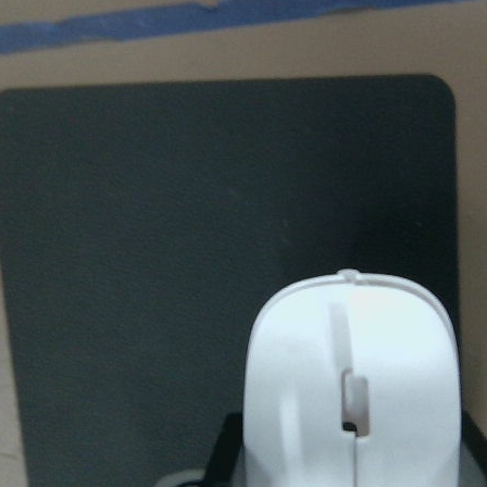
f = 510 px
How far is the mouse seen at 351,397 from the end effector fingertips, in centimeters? 4
